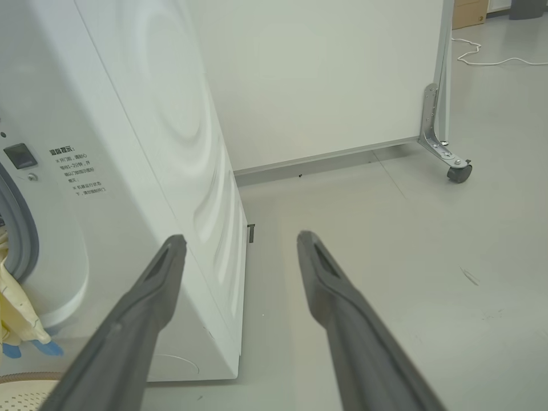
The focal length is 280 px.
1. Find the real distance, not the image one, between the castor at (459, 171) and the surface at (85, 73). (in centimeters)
I get 82.9 centimeters.
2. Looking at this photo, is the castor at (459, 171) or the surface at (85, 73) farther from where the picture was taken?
The castor at (459, 171) is farther.
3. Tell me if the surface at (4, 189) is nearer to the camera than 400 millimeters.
yes
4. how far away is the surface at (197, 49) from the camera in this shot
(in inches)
20.0 inches or so.
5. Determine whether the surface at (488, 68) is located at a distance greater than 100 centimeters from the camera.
yes
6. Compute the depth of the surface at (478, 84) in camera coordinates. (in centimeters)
It's roughly 117.5 centimeters from the lens.
